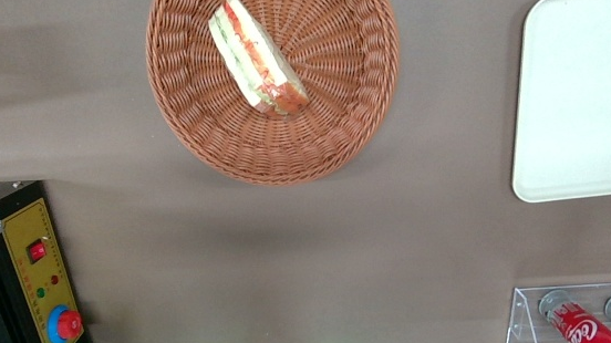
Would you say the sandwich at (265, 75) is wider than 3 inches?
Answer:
No.
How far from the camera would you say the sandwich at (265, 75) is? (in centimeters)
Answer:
It's about 44.0 centimeters away.
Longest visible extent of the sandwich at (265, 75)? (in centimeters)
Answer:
14.3 centimeters.
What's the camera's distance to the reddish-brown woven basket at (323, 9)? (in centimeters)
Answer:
51.0 centimeters, roughly.
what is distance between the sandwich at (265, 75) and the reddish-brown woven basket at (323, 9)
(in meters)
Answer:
Just about 0.141 meters.
